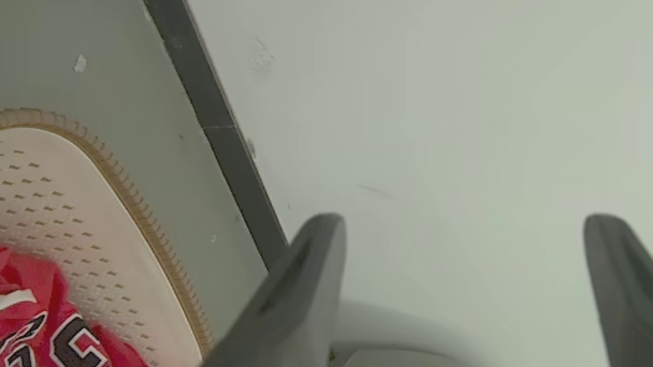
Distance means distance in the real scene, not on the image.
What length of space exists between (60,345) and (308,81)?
326 millimetres

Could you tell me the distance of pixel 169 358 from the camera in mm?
514

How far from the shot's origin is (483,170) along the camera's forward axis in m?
0.635

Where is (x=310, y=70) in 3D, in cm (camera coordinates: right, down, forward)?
(-1.5, -11.8, 64.6)

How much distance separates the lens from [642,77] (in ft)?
1.667

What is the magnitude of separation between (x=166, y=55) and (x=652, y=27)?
0.495 meters

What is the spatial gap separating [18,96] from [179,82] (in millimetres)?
191

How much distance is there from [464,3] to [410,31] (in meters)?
0.062

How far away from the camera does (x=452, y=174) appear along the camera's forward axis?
0.653m

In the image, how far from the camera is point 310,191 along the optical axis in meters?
0.748

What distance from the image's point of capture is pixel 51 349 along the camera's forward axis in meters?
0.469

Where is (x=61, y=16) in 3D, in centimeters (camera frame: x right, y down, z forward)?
(-22.5, -14.6, 58.2)

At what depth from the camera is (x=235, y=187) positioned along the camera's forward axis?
2.572 ft

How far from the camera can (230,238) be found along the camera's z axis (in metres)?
0.789

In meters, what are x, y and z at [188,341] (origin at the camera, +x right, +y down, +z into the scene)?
(-0.100, 0.119, 0.502)

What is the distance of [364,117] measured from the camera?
2.147 feet

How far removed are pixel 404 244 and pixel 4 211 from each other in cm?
41.2

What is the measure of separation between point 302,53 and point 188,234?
241 millimetres
